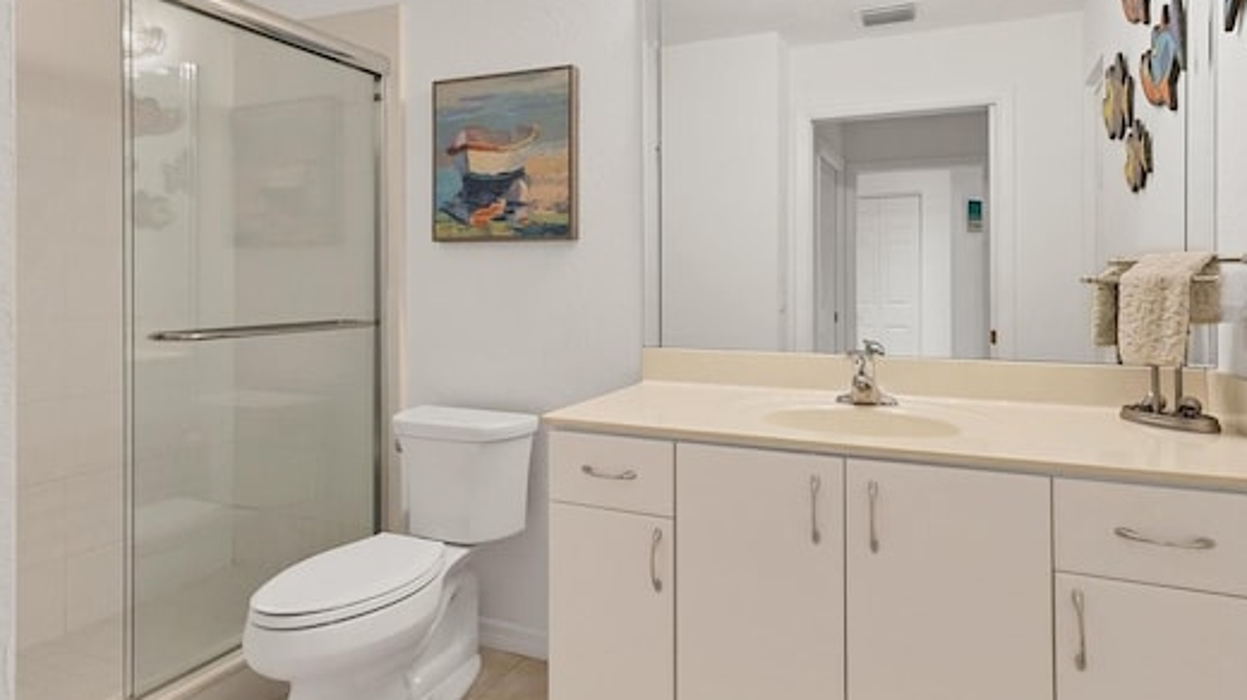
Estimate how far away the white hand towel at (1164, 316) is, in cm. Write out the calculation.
Edge pixels: (1166, 252), (1165, 367)
True span ~ 22.2 cm
Apparent span = sqrt((1166 - 1165)**2 + (367 - 252)**2) = 115 px
Focal length ~ 730 px
Distance from the camera = focal length * true span / apparent span = 730 * 22.2 / 115 = 140.9 cm
